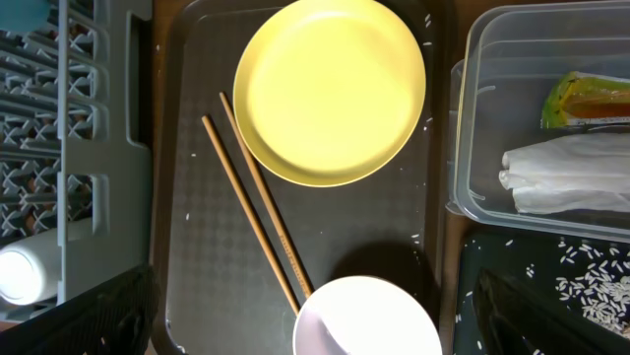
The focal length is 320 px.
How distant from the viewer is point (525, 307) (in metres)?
0.073

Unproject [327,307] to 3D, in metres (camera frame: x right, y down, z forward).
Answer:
(0.014, 0.119, 0.291)

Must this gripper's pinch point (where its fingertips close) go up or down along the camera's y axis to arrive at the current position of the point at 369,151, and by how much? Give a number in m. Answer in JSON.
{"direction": "up", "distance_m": 0.058}

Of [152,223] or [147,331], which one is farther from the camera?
[152,223]

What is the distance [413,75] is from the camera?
288 mm

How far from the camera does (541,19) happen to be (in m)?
0.195

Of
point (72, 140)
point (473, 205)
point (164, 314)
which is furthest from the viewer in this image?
point (164, 314)

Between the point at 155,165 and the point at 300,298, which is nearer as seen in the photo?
the point at 300,298

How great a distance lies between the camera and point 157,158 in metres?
0.367

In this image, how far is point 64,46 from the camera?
0.281 metres

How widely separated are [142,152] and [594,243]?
1.461ft

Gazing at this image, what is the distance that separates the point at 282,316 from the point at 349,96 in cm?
22.9

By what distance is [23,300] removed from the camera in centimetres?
29.7

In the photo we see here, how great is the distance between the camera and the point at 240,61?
32.5 cm

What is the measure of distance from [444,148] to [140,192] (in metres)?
0.332

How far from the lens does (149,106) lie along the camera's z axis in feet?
1.225

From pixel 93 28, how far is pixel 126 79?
5.5 centimetres

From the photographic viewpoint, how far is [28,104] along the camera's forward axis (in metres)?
0.401

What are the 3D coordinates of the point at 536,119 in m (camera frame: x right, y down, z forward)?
(0.190, -0.048, 0.268)

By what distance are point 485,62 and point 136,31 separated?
35.7 cm

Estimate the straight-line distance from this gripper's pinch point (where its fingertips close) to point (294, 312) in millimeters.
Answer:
245

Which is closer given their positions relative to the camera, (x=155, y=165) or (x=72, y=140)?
(x=72, y=140)

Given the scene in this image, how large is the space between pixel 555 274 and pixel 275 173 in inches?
10.18

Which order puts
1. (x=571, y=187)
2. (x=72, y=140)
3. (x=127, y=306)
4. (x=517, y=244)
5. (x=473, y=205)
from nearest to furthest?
1. (x=127, y=306)
2. (x=473, y=205)
3. (x=571, y=187)
4. (x=517, y=244)
5. (x=72, y=140)

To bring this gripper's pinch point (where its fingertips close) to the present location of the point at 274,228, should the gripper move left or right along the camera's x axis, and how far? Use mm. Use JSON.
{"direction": "left", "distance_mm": 39}

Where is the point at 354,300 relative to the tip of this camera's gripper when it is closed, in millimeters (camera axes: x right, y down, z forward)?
(39, 78, 196)

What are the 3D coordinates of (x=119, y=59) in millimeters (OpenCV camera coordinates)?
(-202, -122, 333)
